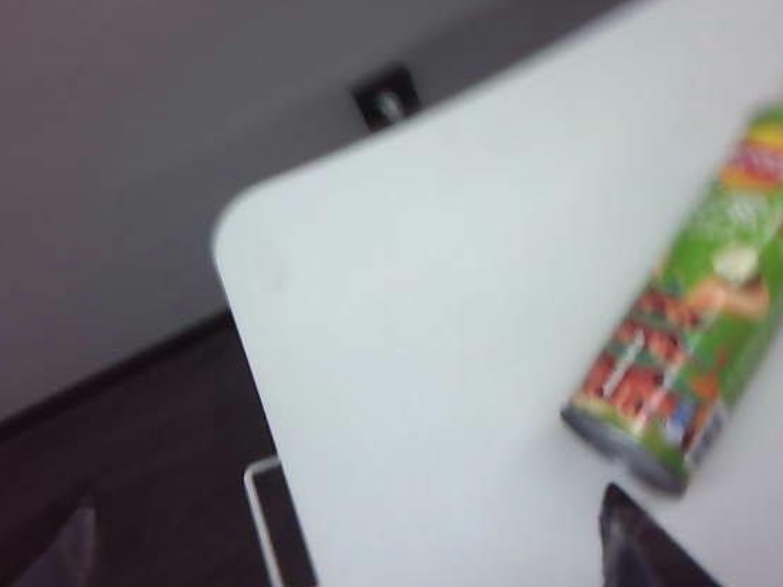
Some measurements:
Looking at this frame, should the TCP go left to align with the tub at x=715, y=304? True or false?
Answer: false
What forward distance along the gripper's axis separates the fingertips from the tub at x=715, y=304?
Answer: 19.6 cm
